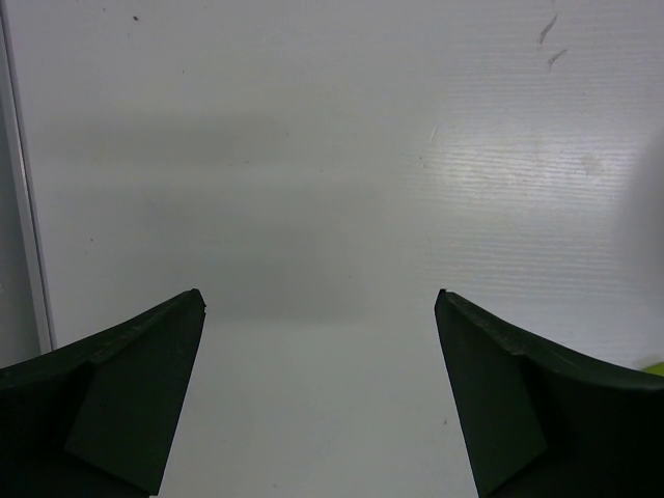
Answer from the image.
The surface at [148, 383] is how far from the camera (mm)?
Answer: 107 millimeters
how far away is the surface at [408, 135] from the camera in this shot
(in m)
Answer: 0.266 meters
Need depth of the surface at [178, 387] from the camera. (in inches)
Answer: 5.0 inches
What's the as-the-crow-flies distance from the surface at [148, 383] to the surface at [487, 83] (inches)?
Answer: 9.9 inches
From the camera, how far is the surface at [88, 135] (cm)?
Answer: 28.2 centimeters
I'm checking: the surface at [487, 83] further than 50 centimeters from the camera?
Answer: No
